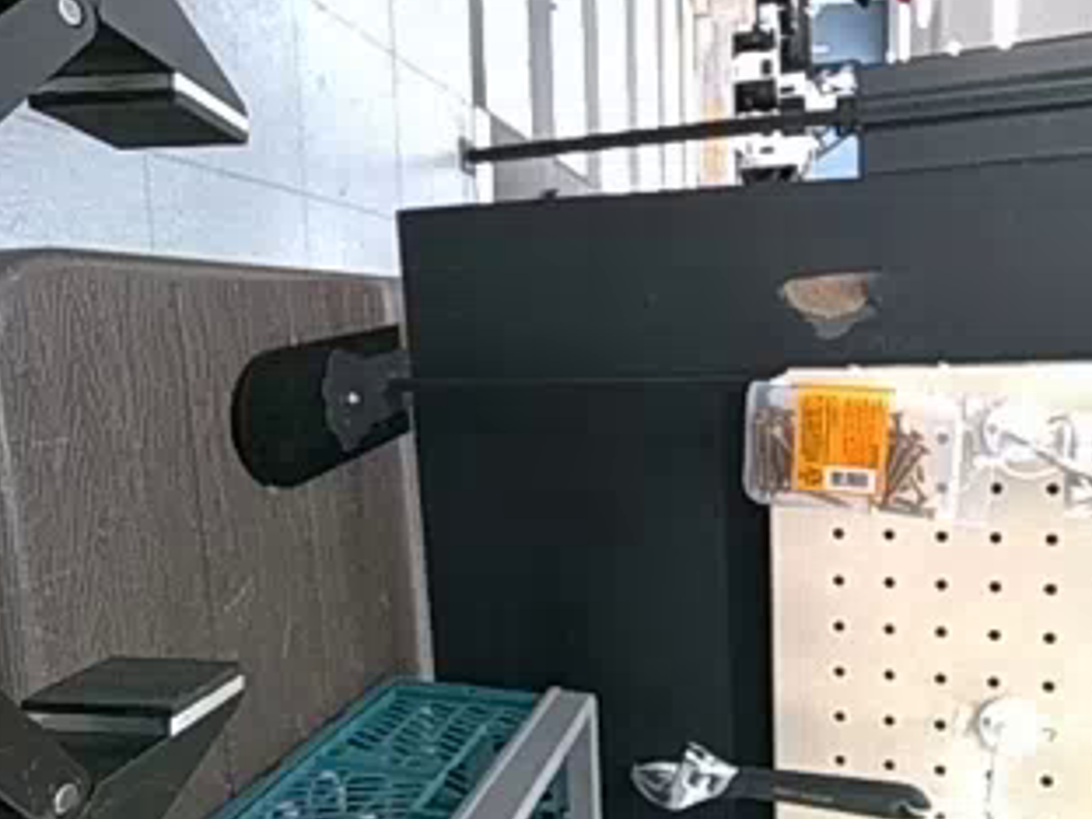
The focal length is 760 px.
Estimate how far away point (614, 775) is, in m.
0.56
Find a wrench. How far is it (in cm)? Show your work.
Position in the image: (789, 789)
Endpoints: (631, 774), (918, 788)
Size in pixels = sqrt((918 - 631)**2 + (788 - 774)**2) = 287 px
Actual size ~ 14.7 cm
Distance from the camera = focal length * actual size / size in pixels = 760 * 14.7 / 287 = 38.9 cm
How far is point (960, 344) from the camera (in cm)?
47.0
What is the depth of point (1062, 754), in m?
0.44
